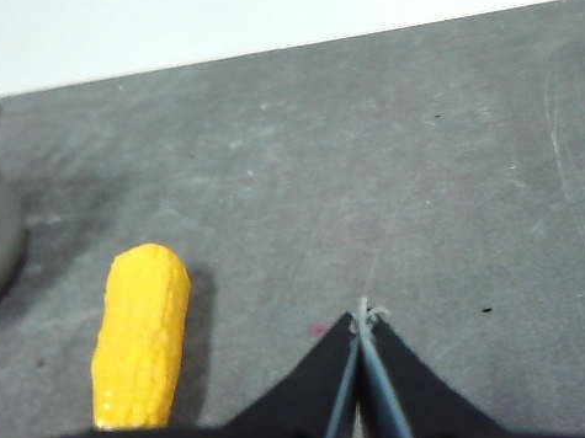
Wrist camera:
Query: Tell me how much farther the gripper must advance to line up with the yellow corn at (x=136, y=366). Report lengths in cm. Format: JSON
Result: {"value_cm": 9.7}
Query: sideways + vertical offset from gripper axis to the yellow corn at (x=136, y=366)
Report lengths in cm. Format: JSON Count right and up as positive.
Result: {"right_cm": -10.4, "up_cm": -8.2}
